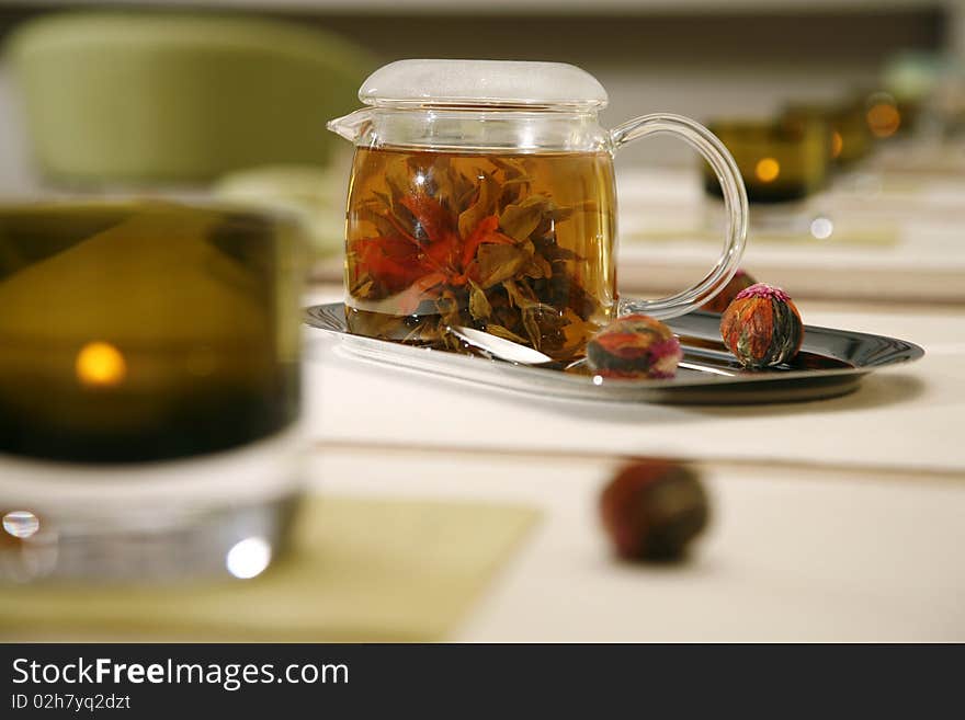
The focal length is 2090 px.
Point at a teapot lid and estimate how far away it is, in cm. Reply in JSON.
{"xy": [484, 84], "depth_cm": 70.8}
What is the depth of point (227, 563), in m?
0.505
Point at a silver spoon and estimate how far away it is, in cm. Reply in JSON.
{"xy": [536, 356], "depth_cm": 69.3}
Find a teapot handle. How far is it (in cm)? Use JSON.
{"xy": [730, 208], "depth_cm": 73.8}
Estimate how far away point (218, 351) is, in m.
0.521
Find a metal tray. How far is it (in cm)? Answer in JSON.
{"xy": [692, 386], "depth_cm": 65.3}
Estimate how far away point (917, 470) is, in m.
0.598
